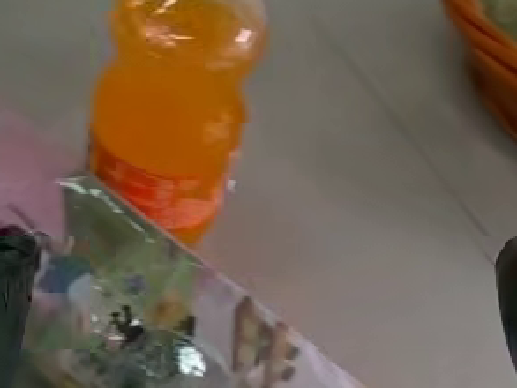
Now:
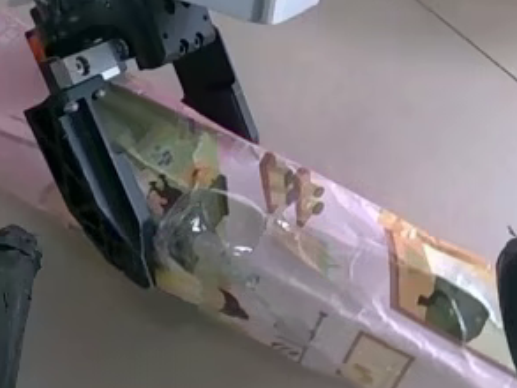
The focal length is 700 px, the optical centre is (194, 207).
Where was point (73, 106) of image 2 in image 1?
moved
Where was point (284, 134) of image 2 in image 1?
[269, 300]
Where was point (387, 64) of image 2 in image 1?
[398, 248]
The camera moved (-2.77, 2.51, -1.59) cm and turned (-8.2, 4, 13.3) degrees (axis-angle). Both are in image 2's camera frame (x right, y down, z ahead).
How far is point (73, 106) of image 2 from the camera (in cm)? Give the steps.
Same point in image 1: it moved, so can't triangulate
Depth ≈ 22.5 cm
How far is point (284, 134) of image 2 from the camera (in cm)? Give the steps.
Same point in image 1: (269, 300)
Lens distortion: small
With the camera's turn undone = (269, 300) rotated by (8.2, -4, -13.3) degrees = (227, 186)
Disparity in x = 227 - 284 = -57 px
Pixels from centre = 227 - 194 = 33 px
Depth = (focal length × move right - pixels from centre × move ahead) / disparity = (700 × (-2.77) - 33 × (-1.59)) / (-57) = (-1939 - (-52.47)) / (-57) = -1886.53 / (-57) = 33.1 cm
